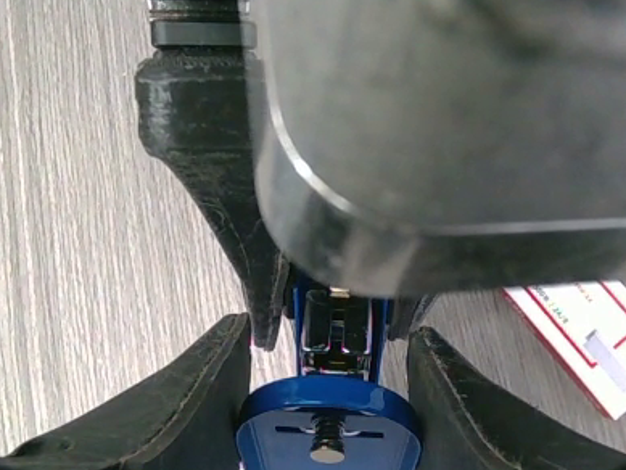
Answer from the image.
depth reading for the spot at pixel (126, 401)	9.5 cm
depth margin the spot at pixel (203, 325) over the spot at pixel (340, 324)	13.6 cm
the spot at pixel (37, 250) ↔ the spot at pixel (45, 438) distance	22.7 cm
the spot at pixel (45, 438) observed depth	8.1 cm
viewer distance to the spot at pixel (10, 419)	27.3 cm
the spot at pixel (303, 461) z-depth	13.0 cm
